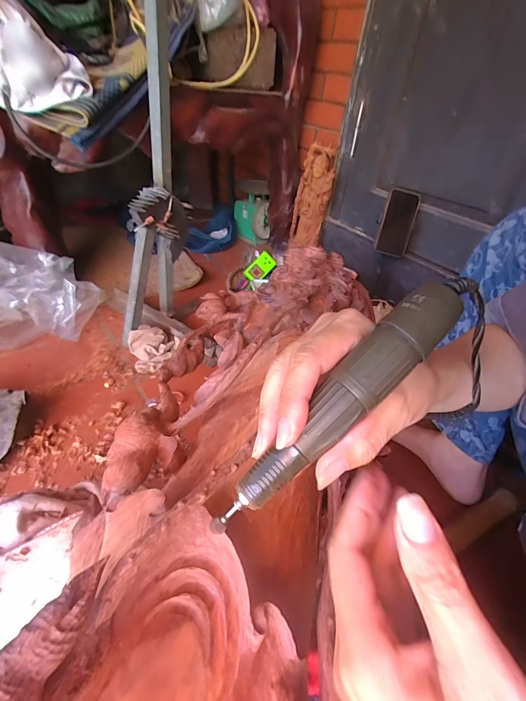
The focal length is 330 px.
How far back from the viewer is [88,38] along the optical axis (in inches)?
24.72

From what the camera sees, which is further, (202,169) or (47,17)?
(202,169)

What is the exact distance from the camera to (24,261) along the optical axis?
0.744 m

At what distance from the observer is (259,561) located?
21.8 cm

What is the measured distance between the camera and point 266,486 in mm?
159

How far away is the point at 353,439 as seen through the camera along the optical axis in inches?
6.32

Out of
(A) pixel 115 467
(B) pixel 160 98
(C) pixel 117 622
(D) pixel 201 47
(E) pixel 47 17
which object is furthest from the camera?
(D) pixel 201 47

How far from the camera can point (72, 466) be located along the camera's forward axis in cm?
53.5

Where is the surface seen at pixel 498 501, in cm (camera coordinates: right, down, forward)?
(36.2, 22.9, 52.1)

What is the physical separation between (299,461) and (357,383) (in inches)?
1.81

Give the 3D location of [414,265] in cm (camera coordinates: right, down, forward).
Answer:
(40.8, -23.1, 88.4)

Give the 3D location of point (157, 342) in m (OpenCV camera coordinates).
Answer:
(-0.229, -0.020, 0.722)

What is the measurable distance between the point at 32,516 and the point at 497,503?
616mm

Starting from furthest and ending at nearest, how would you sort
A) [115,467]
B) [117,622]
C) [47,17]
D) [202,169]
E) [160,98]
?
[202,169], [47,17], [160,98], [115,467], [117,622]

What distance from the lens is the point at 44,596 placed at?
0.280 m

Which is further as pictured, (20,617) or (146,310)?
(146,310)

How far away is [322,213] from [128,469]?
917mm

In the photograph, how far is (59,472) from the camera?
1.725 ft

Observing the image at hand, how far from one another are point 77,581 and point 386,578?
148mm

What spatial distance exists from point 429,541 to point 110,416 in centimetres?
58.3

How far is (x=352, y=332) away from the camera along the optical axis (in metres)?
0.179

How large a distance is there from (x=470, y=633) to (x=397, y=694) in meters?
0.034
